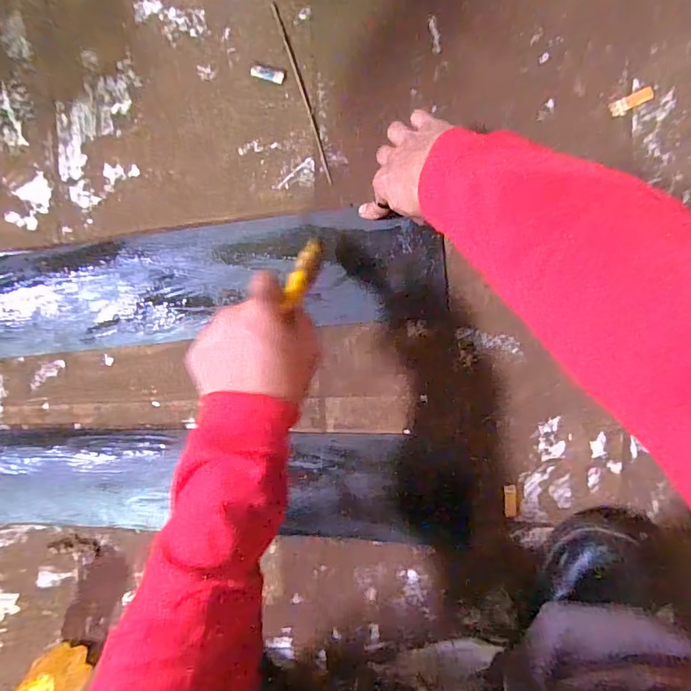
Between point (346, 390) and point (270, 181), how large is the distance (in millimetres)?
238

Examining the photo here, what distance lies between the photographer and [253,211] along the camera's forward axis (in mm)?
494

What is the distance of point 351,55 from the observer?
465 millimetres

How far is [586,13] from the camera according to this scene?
0.427m

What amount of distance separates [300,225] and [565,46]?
0.307 metres

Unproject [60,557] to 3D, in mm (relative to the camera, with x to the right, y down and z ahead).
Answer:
(-345, 256, 557)

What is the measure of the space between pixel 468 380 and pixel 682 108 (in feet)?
1.053

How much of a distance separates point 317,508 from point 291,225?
0.306 m

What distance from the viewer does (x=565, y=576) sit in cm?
43.1

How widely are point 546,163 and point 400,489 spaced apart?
362 mm

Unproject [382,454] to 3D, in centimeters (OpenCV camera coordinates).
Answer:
(3.9, 11.6, 48.9)

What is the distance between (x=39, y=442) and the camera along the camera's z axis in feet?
1.792

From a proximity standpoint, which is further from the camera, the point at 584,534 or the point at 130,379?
the point at 130,379

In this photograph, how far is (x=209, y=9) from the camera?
0.480 m

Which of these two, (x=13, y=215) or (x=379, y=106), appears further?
(x=13, y=215)

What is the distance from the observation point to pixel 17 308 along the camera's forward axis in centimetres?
52.6

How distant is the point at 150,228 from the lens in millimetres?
509

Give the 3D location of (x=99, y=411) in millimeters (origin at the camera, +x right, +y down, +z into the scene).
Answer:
(-290, 77, 540)

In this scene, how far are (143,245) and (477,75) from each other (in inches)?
15.46

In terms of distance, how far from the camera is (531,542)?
0.471 m
